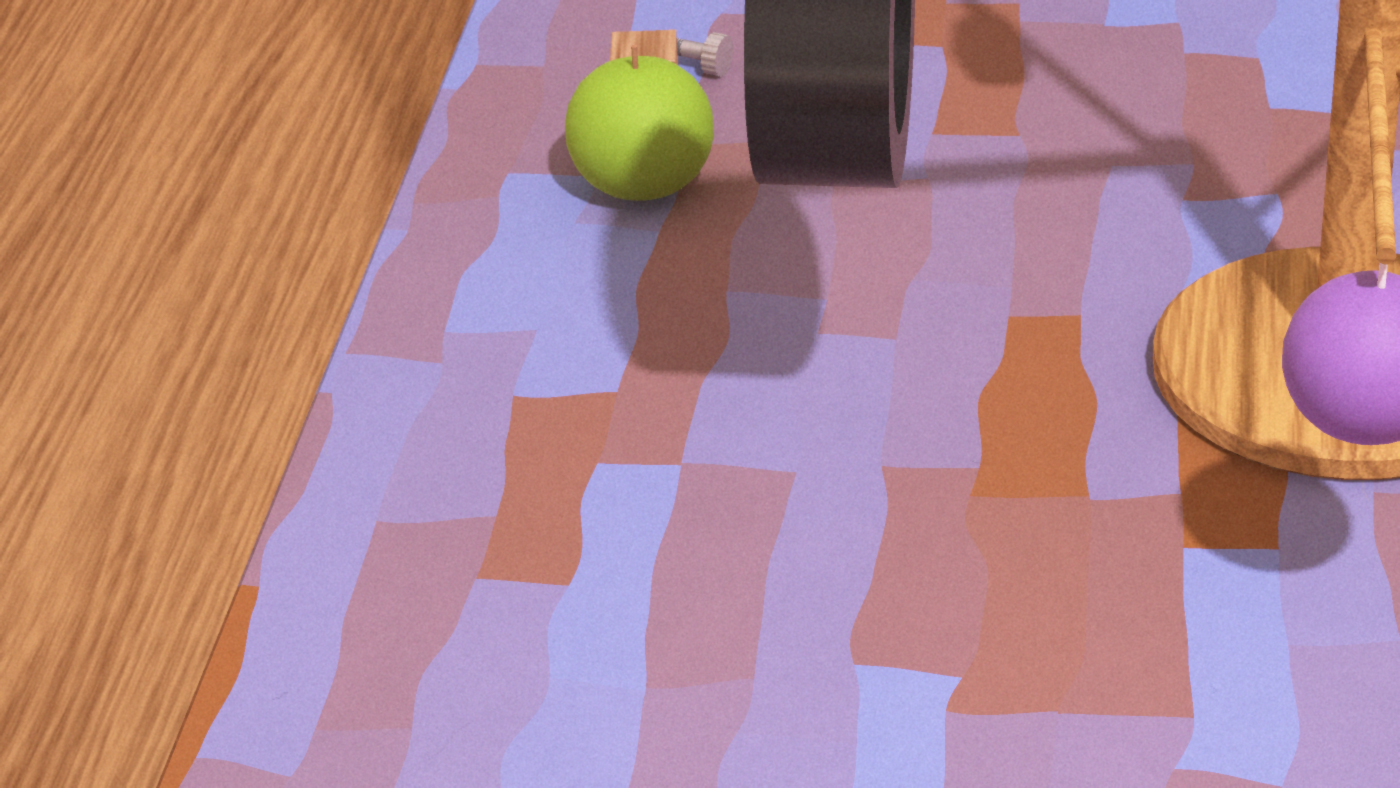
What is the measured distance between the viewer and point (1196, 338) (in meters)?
1.204

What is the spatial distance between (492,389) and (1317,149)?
37.9 centimetres

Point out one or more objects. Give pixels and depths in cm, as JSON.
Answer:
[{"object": "ball", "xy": [1348, 358], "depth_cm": 99.6}]

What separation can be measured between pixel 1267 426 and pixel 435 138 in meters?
0.417

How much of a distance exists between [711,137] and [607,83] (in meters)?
0.051

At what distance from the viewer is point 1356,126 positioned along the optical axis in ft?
3.709

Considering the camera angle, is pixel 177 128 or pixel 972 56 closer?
pixel 972 56

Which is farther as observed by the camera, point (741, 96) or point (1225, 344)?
point (741, 96)

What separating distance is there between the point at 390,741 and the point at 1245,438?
13.20 inches

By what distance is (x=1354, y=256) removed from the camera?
1.161 meters

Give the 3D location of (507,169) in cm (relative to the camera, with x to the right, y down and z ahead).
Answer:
(-8.3, -9.7, 136.0)

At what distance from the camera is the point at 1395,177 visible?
1.321m

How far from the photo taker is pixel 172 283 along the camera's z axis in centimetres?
257.7

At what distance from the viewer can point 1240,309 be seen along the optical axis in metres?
1.219

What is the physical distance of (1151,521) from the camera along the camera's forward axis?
1.135 meters

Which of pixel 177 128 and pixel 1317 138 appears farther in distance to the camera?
pixel 177 128

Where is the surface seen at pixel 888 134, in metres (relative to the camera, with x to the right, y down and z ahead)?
(0.063, -0.086, 1.047)

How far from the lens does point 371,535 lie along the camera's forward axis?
1.149 meters
